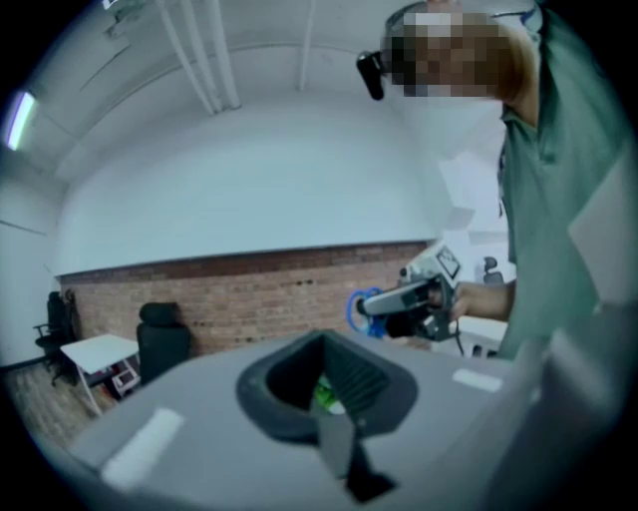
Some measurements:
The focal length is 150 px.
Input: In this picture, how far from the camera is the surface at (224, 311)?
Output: 86.3 cm
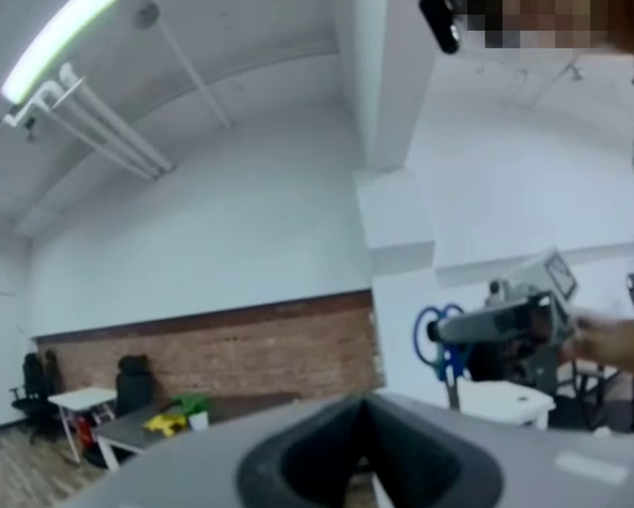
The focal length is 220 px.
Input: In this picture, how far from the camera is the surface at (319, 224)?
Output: 150.3 cm
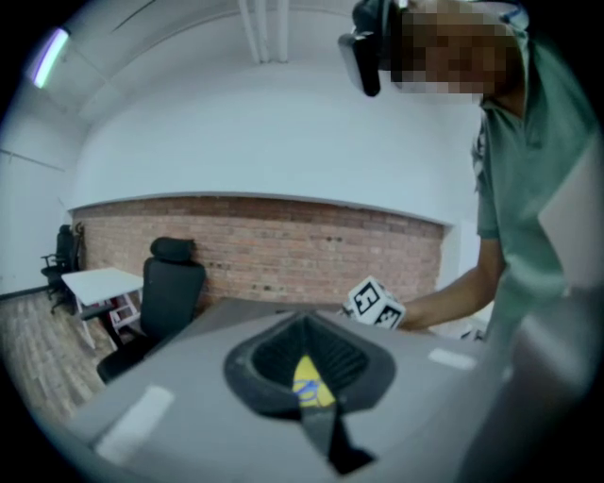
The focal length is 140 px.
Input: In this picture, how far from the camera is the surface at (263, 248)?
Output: 87.4 cm
